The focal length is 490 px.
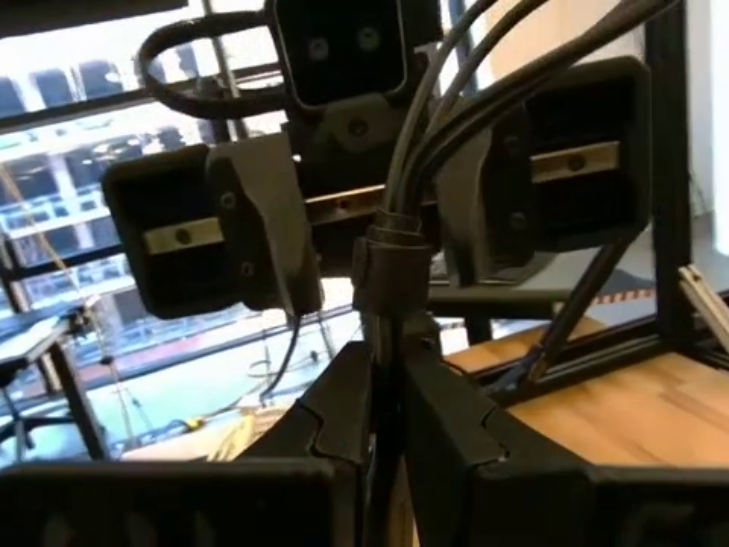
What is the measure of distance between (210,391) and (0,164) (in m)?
1.811

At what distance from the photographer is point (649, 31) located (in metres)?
0.562

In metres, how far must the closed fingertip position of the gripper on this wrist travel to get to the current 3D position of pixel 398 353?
0.012

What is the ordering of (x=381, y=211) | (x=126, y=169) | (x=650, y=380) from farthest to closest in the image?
(x=650, y=380) → (x=126, y=169) → (x=381, y=211)

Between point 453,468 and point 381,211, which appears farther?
point 381,211

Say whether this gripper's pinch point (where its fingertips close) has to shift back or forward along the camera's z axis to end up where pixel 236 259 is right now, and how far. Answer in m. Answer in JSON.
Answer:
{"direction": "forward", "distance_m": 0.061}

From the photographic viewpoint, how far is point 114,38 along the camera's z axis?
2.773 metres

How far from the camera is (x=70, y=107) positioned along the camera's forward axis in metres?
2.755

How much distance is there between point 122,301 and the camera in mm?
3052

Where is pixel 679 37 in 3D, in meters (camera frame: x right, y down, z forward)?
(0.345, -0.259, 0.561)

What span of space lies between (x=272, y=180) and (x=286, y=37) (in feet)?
0.183

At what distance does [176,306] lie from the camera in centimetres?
18.5

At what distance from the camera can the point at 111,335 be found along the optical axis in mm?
3046

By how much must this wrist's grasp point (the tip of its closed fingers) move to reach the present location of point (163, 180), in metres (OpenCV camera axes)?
(-0.076, -0.054, 0.063)

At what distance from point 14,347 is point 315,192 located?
1.809 meters

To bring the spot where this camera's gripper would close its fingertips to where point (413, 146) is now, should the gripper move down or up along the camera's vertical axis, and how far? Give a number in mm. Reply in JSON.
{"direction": "up", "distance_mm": 48}

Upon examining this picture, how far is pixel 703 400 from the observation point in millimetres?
560

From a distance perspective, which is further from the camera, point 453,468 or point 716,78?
point 716,78

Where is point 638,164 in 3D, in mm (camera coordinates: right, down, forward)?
(93, -37, 173)

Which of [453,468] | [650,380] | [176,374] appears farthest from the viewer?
[176,374]

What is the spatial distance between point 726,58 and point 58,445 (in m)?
4.228

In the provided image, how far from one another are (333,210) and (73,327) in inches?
77.41

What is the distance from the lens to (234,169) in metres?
0.157

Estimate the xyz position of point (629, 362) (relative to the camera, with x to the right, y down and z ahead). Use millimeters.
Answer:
(340, 115, 651)

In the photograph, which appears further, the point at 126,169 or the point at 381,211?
the point at 126,169

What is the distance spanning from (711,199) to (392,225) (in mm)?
3793

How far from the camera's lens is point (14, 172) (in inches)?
108.01
